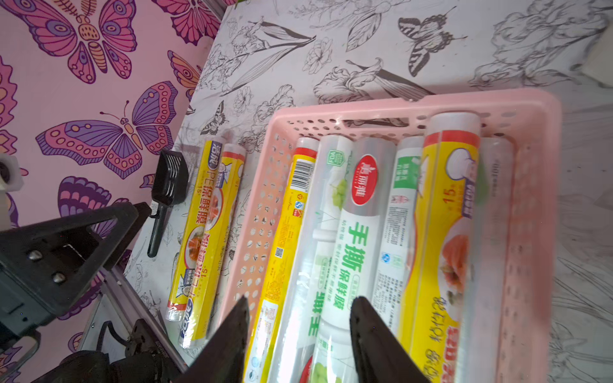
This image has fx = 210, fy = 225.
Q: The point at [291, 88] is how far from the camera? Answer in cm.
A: Approx. 38.9 cm.
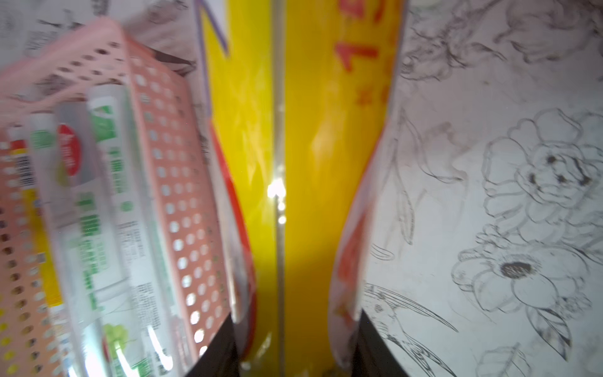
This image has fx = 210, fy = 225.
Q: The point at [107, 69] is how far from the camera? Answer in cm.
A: Approx. 19.8 cm.
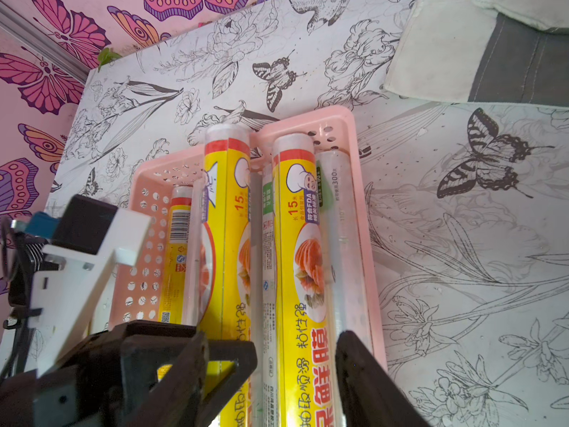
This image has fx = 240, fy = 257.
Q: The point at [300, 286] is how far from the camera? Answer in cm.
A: Approx. 17.8 cm.
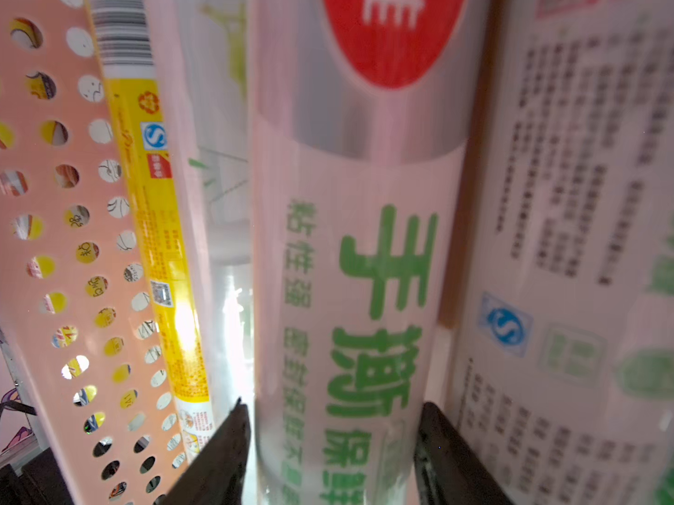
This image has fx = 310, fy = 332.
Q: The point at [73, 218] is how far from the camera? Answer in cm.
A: Approx. 11.9 cm.
